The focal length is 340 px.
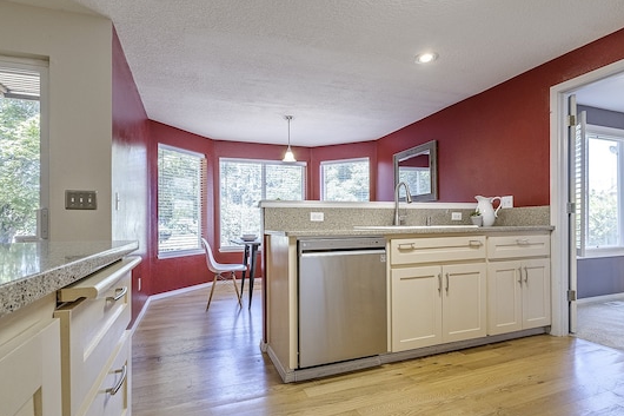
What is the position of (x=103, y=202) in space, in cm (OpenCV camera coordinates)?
(-138, -3, 224)

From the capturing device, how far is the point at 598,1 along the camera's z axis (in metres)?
2.12

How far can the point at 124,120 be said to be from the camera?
2.77 meters

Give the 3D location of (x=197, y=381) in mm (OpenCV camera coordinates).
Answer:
(-687, 1040, 1987)

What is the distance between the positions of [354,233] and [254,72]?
6.24 feet

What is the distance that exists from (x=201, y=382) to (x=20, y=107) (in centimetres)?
205

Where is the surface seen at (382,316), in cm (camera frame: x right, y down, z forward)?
(45, 70, 215)

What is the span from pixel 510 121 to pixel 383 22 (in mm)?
1707

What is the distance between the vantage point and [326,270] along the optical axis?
202 cm

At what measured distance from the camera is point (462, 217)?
319cm

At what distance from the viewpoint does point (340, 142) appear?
5.92m

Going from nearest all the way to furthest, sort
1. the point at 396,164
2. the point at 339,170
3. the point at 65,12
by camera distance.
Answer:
the point at 65,12 < the point at 396,164 < the point at 339,170

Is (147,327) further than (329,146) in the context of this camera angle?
No

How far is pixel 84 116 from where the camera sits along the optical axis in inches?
87.4

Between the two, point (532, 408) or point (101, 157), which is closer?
point (532, 408)

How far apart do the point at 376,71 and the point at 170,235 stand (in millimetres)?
3332

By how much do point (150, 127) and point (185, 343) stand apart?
9.53 ft

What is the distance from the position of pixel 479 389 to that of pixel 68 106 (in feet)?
9.90

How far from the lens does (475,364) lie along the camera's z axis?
216 centimetres

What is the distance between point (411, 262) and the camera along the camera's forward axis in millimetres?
2251

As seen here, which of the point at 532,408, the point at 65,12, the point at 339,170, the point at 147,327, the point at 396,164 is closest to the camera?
the point at 532,408

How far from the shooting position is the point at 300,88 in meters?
3.54
